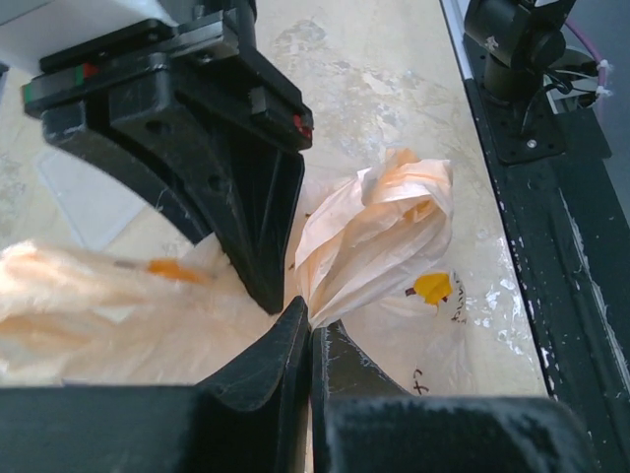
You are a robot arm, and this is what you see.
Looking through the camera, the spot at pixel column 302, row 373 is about 0.111 m away.
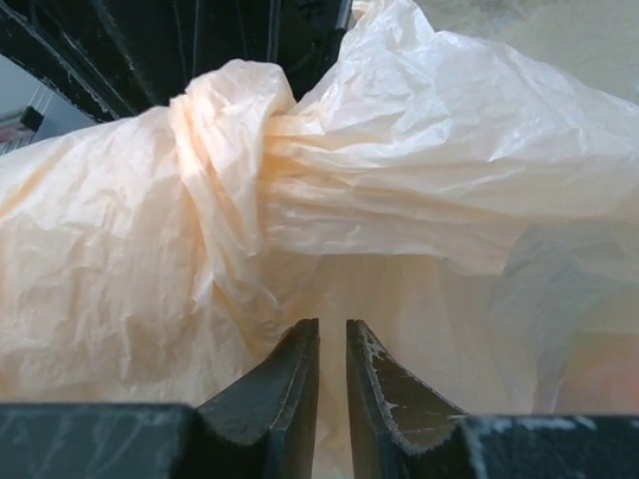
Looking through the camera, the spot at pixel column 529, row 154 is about 0.107 m away.
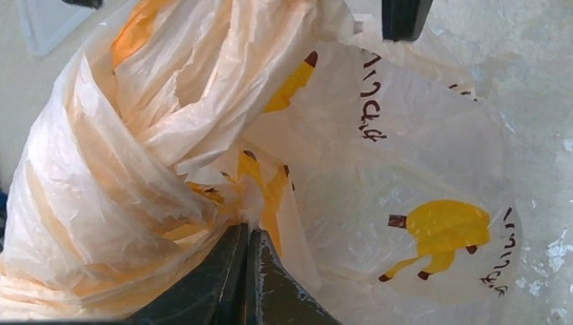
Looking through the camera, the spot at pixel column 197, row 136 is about 0.089 m away.
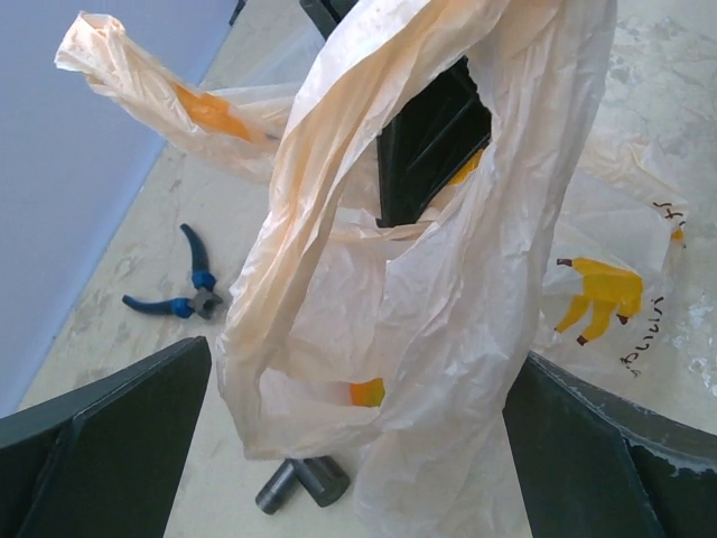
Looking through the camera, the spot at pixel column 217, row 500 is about 0.411 m away.
